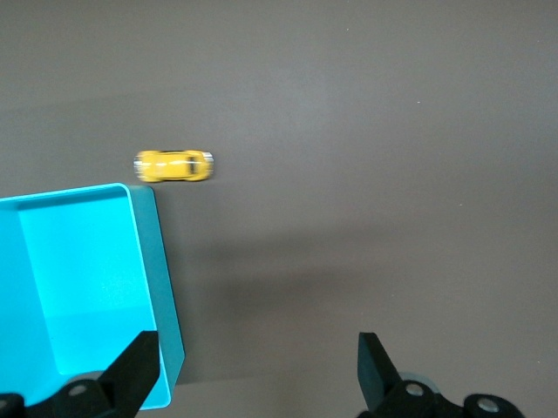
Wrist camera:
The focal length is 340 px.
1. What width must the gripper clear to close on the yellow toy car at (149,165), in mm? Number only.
43
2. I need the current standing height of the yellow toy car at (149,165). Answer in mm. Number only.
17
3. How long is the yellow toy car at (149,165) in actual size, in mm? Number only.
124
